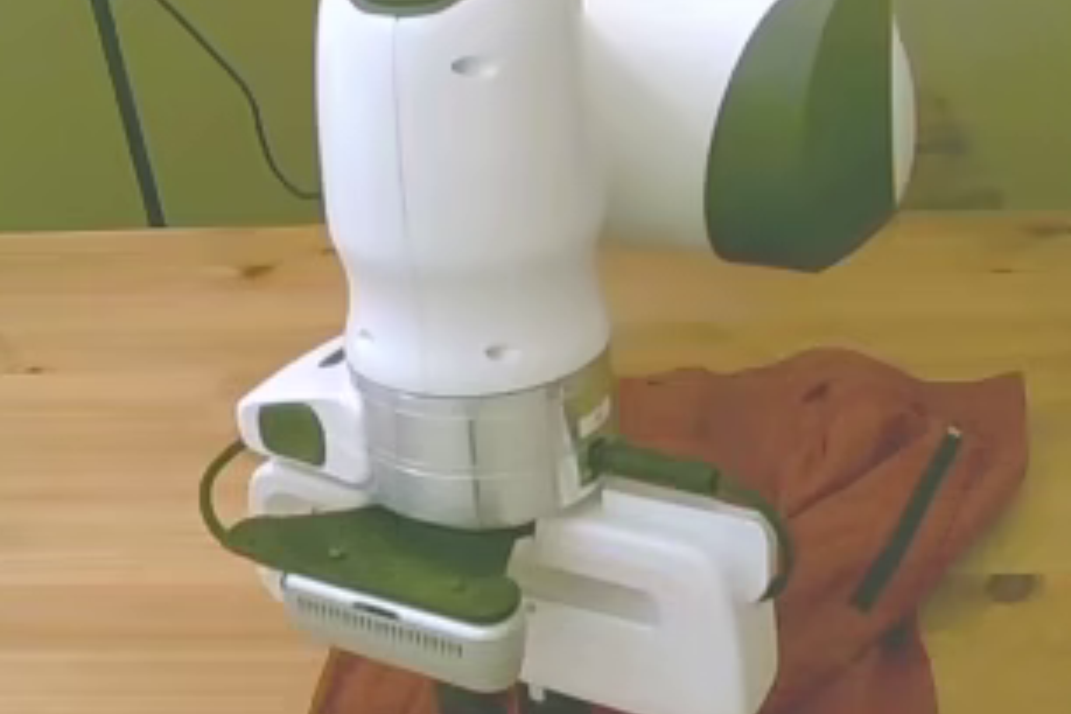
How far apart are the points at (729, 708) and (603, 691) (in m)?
0.046
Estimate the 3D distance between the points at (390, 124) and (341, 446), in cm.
12.0
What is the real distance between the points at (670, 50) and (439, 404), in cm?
13.8
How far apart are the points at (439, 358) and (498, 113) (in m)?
0.078
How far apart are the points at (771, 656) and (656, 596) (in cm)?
5.2
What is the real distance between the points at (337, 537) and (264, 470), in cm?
3.6
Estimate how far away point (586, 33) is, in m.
0.406
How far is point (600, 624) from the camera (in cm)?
45.6
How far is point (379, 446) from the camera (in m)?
0.440
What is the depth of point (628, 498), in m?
0.448
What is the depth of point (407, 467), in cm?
43.5
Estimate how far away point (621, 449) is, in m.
0.444
